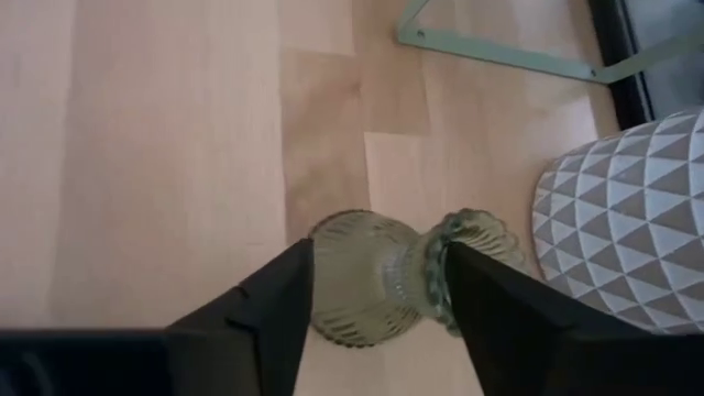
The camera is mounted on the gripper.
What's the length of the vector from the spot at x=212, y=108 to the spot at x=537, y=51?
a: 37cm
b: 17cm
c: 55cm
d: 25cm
d
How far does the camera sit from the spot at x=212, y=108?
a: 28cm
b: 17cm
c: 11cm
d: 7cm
b
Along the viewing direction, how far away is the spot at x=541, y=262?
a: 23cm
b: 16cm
a
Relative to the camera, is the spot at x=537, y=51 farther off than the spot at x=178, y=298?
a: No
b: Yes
b
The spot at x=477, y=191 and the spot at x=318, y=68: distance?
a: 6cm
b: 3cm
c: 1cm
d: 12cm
d
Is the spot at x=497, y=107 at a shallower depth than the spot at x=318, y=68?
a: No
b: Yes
a
